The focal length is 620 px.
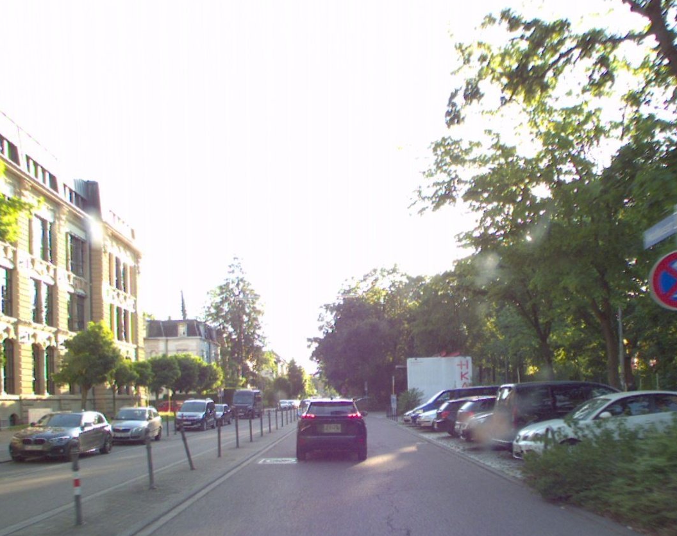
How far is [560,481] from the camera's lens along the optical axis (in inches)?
348

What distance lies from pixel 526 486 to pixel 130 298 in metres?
55.0

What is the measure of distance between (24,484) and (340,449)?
22.7 feet

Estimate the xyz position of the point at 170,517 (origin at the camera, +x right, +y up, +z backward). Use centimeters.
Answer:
(-222, -321, -772)

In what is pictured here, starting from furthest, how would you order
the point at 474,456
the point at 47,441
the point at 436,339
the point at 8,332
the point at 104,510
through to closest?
the point at 436,339, the point at 8,332, the point at 47,441, the point at 474,456, the point at 104,510

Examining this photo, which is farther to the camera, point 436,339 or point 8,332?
point 436,339

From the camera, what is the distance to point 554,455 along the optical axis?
847cm

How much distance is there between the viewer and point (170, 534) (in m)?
6.71

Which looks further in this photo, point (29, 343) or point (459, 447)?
point (29, 343)

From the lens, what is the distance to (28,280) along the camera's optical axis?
4238 centimetres

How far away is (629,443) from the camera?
26.0 feet

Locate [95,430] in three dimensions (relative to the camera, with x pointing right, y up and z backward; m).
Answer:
(-7.71, -5.04, -19.02)

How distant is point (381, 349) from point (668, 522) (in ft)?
209

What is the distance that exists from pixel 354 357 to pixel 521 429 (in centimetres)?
5365

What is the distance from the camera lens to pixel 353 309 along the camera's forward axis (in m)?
69.5

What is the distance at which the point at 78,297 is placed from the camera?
170 ft

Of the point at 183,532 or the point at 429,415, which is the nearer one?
the point at 183,532

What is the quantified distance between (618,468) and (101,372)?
109ft

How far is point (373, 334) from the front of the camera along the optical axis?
224 ft

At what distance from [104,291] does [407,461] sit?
44322mm

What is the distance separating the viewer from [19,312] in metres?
40.6

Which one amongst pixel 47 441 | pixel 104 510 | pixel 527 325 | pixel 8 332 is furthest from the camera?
pixel 8 332

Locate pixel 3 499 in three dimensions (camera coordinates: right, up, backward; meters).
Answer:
(-5.70, -3.85, -9.99)
